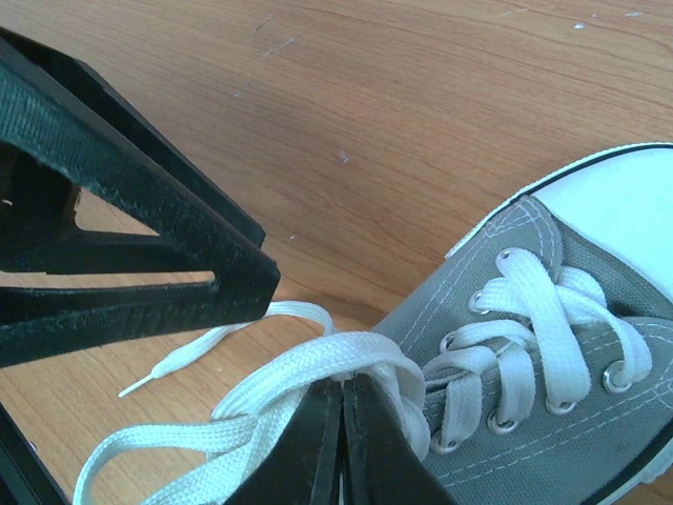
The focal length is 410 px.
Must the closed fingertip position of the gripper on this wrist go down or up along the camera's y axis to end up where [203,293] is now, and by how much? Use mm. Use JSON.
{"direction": "up", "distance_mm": 24}

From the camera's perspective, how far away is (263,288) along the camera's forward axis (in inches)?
3.93

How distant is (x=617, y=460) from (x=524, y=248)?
63mm

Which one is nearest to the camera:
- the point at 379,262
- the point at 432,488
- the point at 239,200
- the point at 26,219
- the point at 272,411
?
the point at 432,488

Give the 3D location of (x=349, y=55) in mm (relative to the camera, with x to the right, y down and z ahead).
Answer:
(7, -116, 242)

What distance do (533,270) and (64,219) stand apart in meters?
0.139

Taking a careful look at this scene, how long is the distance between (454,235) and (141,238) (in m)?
0.125

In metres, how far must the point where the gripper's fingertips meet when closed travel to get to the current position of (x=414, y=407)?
0.017

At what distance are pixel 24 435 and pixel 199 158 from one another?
0.543 feet

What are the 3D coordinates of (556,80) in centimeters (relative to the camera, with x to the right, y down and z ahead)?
(10.7, -8.4, 19.9)

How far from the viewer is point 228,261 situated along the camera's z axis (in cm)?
9.3

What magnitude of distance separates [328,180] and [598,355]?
14.2 cm

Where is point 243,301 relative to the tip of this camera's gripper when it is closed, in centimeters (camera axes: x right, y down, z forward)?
(-2.3, -2.2, 0.4)

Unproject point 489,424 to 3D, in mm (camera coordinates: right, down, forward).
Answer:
(39, 44, 105)

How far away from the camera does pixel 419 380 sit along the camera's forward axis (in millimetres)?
94

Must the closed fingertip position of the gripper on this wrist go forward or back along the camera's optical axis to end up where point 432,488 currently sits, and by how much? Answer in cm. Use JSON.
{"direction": "back", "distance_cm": 4.4}

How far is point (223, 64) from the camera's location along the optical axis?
0.269 meters

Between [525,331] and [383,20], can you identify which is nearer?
[525,331]

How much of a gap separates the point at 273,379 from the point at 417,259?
109 mm

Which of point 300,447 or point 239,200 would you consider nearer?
point 300,447

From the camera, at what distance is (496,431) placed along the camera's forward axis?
0.106 metres

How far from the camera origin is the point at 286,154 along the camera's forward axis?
22.5 cm

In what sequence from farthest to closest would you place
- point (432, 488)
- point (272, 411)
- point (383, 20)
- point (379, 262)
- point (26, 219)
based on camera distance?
point (383, 20) → point (379, 262) → point (26, 219) → point (272, 411) → point (432, 488)

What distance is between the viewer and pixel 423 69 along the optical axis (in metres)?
0.224

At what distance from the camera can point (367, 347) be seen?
8.6 centimetres

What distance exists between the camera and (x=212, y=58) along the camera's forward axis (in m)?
0.274
